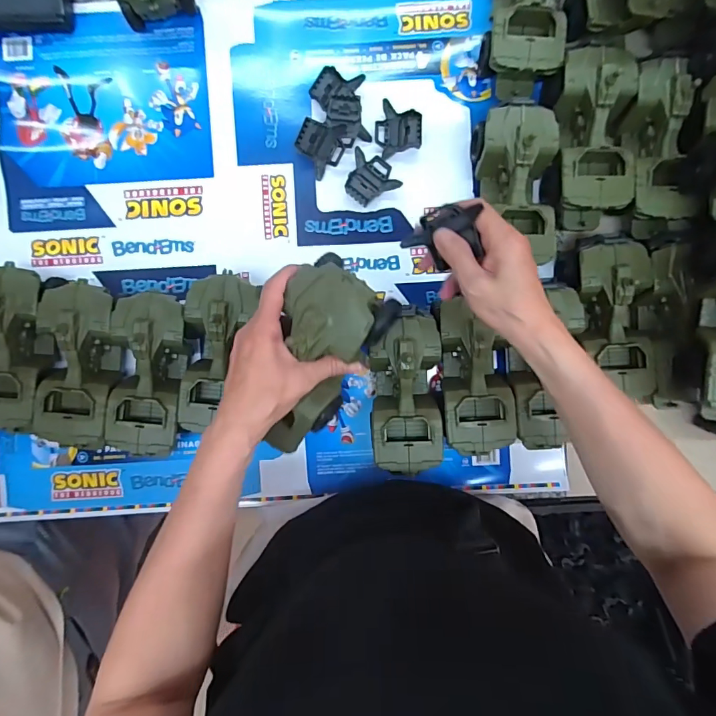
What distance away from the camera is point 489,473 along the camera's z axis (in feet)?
1.763

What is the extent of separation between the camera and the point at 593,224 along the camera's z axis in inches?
19.41

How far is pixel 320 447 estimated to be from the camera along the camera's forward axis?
54.0 centimetres

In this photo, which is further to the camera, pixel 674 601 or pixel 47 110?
pixel 47 110

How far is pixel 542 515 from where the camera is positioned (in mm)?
1050

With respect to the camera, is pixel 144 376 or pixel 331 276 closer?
pixel 331 276

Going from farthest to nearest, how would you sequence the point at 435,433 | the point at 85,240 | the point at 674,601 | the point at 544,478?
the point at 544,478 > the point at 85,240 > the point at 435,433 > the point at 674,601

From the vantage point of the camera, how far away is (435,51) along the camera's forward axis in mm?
513

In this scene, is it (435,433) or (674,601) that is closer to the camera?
(674,601)

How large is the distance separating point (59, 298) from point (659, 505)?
592 mm

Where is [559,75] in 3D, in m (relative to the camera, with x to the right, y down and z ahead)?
(0.222, -0.312, 0.469)

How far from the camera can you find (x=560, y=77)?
18.43 inches

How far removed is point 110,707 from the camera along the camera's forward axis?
0.278 m

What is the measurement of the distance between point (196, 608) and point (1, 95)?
0.626m

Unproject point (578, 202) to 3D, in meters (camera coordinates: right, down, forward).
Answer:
(0.238, -0.167, 0.458)

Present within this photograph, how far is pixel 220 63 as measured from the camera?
1.694ft

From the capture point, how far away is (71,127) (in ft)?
1.697

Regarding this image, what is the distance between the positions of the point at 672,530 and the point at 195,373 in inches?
17.88

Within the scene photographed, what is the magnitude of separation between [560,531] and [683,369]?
718 millimetres

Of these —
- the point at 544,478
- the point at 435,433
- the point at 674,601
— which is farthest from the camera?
the point at 544,478

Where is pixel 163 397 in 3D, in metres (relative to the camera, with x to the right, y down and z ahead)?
(-0.217, 0.044, 0.475)

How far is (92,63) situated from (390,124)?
36.9 cm

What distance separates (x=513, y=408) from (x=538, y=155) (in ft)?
0.907
